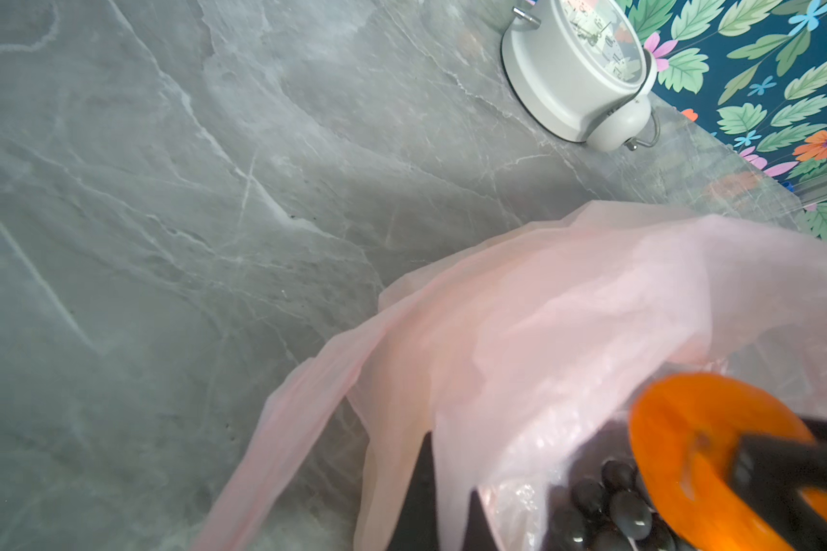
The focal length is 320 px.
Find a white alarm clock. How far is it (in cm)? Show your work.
Pixel: (580, 70)
Endpoints: (533, 7), (635, 135)
Size in the image = √((635 - 533)² + (135 - 7)²) = 164 px
Real size ≈ 11.9 cm
Depth = focal length × real size / size in the image = 320 × 11.9 / 164 = 23.2 cm
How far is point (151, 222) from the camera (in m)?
0.13
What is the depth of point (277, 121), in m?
0.16
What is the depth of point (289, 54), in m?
0.18
